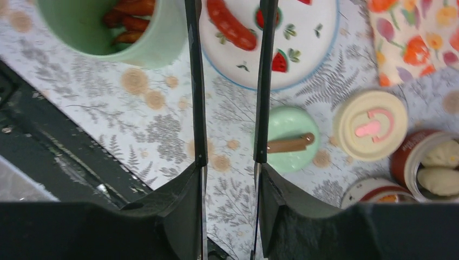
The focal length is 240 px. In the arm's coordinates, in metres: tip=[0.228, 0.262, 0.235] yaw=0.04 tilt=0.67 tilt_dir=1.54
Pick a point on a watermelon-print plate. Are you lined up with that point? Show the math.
Watermelon-print plate: pixel (306, 28)
Spot straight below the gripper: (224, 114)
Error right in the image ≈ 0.123 m
Error up in the image ≈ 0.129 m
Image right, in the arm's axes = (cos(yaw), sin(yaw)) = (cos(0.04), sin(0.04)) = (0.999, 0.040)
Image up, in the arm's axes = (-sin(yaw), cos(yaw)) = (-0.040, 0.999)
Move = error right × image right + error up × image up = 0.123 × (0.999, 0.040) + 0.129 × (-0.040, 0.999) = (0.118, 0.134) m
Target = tip + move = (0.228, 0.262) + (0.118, 0.134) = (0.346, 0.396) m
Distance to move = √(0.118² + 0.134²) = 0.179 m
Lined up (within 0.02 m)? 0.179 ≥ 0.02, so no
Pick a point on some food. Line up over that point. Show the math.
Food: pixel (238, 34)
Spot straight below the gripper: (224, 114)
Error right in the image ≈ 0.020 m
Error up in the image ≈ 0.114 m
Image right, in the arm's axes = (cos(yaw), sin(yaw)) = (cos(0.04), sin(0.04)) = (0.999, 0.040)
Image up, in the arm's axes = (-sin(yaw), cos(yaw)) = (-0.040, 0.999)
Move = error right × image right + error up × image up = 0.020 × (0.999, 0.040) + 0.114 × (-0.040, 0.999) = (0.015, 0.115) m
Target = tip + move = (0.228, 0.262) + (0.015, 0.115) = (0.243, 0.377) m
Distance to move = √(0.015² + 0.115²) = 0.116 m
Lined up before moving (within 0.02 m)? 0.116 ≥ 0.02, so no
